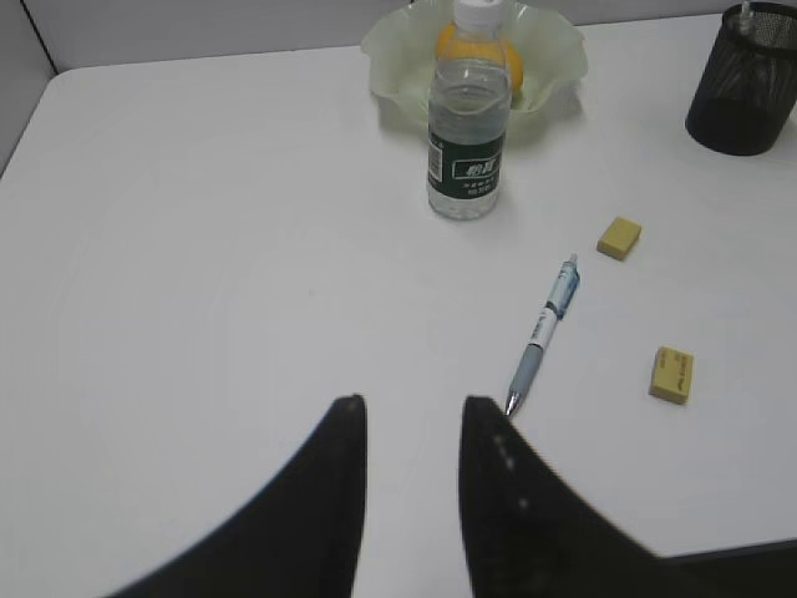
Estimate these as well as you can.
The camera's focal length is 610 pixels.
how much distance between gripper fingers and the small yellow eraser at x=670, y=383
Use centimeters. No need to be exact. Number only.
32

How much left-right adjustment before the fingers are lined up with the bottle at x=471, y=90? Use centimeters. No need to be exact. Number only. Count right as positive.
5

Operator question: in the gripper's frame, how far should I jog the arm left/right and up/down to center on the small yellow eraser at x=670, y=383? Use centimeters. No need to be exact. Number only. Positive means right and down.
17, 13

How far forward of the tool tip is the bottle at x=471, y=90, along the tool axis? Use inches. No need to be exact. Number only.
13

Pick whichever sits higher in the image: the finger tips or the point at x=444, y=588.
the finger tips

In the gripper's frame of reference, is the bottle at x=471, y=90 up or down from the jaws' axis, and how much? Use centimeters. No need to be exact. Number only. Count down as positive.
-4

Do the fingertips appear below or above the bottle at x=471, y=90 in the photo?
below

